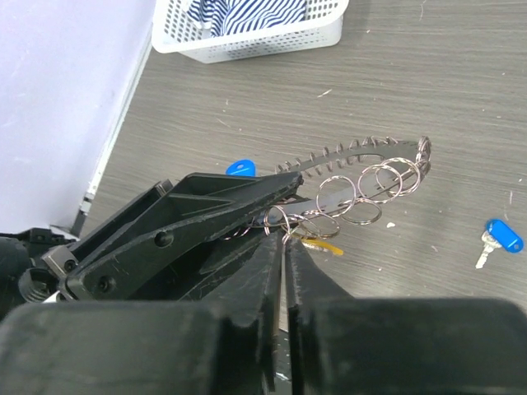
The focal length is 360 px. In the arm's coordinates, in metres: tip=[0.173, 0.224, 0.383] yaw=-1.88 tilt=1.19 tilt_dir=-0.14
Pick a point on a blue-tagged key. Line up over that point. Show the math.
Blue-tagged key: pixel (498, 230)
Spot straight below the gripper: (392, 285)
Error right in the image ≈ 0.135 m
Error up in the image ≈ 0.063 m
Image right, in the arm's axes = (cos(yaw), sin(yaw)) = (cos(-1.88), sin(-1.88)) = (-0.304, -0.953)
Image up, in the arm's axes = (-sin(yaw), cos(yaw)) = (0.953, -0.304)
Move = error right × image right + error up × image up = 0.135 × (-0.304, -0.953) + 0.063 × (0.953, -0.304) = (0.019, -0.148) m
Target = tip + move = (0.173, 0.224) + (0.019, -0.148) = (0.192, 0.076) m
Length of the move = √(0.019² + (-0.148)²) = 0.149 m
Already lined up (within 0.02 m)? 0.149 ≥ 0.02, so no
